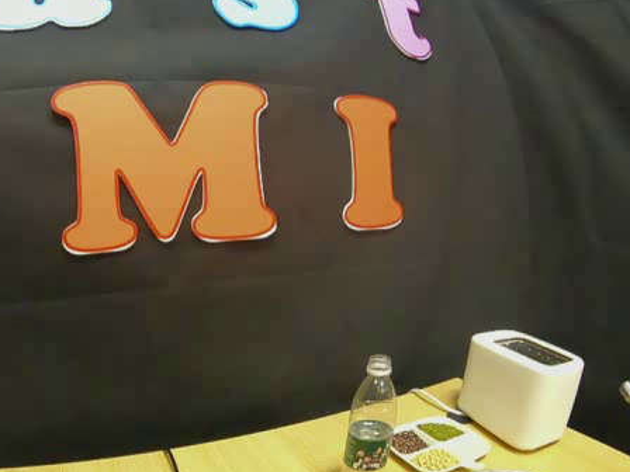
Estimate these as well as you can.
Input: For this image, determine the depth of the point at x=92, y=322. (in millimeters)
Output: 590 mm
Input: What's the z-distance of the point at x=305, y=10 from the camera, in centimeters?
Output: 78.8 cm
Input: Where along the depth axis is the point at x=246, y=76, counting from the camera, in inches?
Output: 27.4 in
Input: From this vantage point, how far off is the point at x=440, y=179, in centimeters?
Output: 93.6 cm
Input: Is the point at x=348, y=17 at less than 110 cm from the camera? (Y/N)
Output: Y
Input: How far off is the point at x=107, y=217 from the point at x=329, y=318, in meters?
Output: 0.438 m
